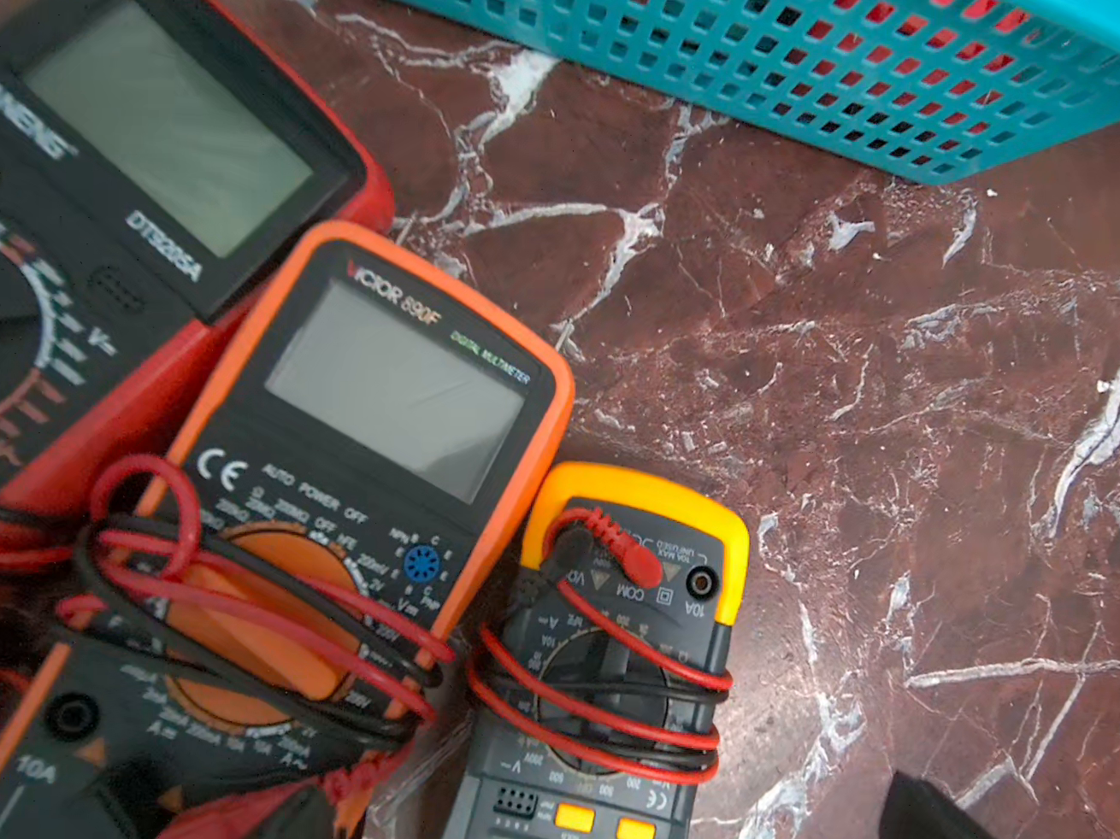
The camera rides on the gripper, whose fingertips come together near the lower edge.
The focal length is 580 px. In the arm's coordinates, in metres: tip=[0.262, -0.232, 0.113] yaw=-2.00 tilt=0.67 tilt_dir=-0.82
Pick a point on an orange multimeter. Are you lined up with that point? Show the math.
Orange multimeter: at (341, 502)
Going straight down, the gripper lands at: (550, 722)
Offset right in the image ≈ -0.052 m
Offset up in the image ≈ 0.051 m
Image right, in the arm's axes = (cos(yaw), sin(yaw)) = (cos(-2.00), sin(-2.00)) = (-0.416, -0.909)
Image up, in the arm's axes = (-sin(yaw), cos(yaw)) = (0.909, -0.416)
Move = offset right * image right + offset up * image up = -0.052 * (-0.416, -0.909) + 0.051 * (0.909, -0.416) = (0.068, 0.026) m
Goal = tip + move = (0.262, -0.232) + (0.068, 0.026) = (0.330, -0.206) m
Length of the move = sqrt(0.068^2 + 0.026^2) = 0.073 m
Lined up (within 0.02 m)? 0.073 >= 0.02, so no
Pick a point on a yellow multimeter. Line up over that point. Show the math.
Yellow multimeter: at (593, 724)
Going straight down, the gripper lands at: (550, 722)
Offset right in the image ≈ 0.012 m
Offset up in the image ≈ -0.001 m
Image right, in the arm's axes = (cos(yaw), sin(yaw)) = (cos(-2.00), sin(-2.00)) = (-0.416, -0.909)
Image up, in the arm's axes = (-sin(yaw), cos(yaw)) = (0.909, -0.416)
Move = offset right * image right + offset up * image up = 0.012 * (-0.416, -0.909) + (-0.001) * (0.909, -0.416) = (-0.006, -0.010) m
Goal = tip + move = (0.262, -0.232) + (-0.006, -0.010) = (0.256, -0.242) m
Length of the move = sqrt((-0.006)^2 + (-0.010)^2) = 0.012 m
Lined up before moving (within 0.02 m)? 0.012 < 0.02, so yes
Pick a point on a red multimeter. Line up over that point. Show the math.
Red multimeter: at (16, 280)
Going straight down, the gripper lands at: (550, 722)
Offset right in the image ≈ -0.127 m
Offset up in the image ≈ 0.100 m
Image right, in the arm's axes = (cos(yaw), sin(yaw)) = (cos(-2.00), sin(-2.00)) = (-0.416, -0.909)
Image up, in the arm's axes = (-sin(yaw), cos(yaw)) = (0.909, -0.416)
Move = offset right * image right + offset up * image up = -0.127 * (-0.416, -0.909) + 0.100 * (0.909, -0.416) = (0.144, 0.074) m
Goal = tip + move = (0.262, -0.232) + (0.144, 0.074) = (0.406, -0.158) m
Length of the move = sqrt(0.144^2 + 0.074^2) = 0.162 m
Lined up before moving (within 0.02 m)? 0.162 >= 0.02, so no
